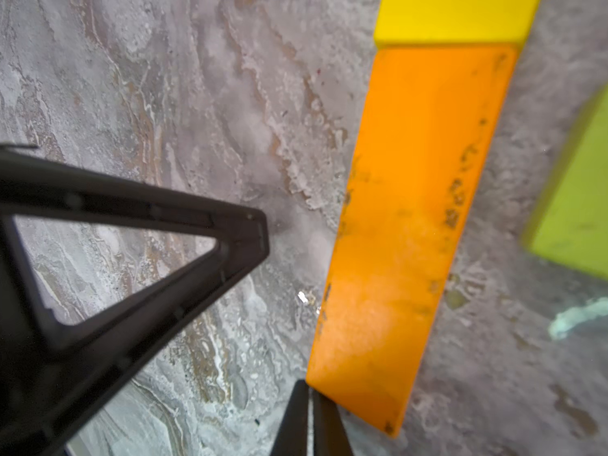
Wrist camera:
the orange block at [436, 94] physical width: 1 inch.
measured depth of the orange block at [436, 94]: 2 inches.
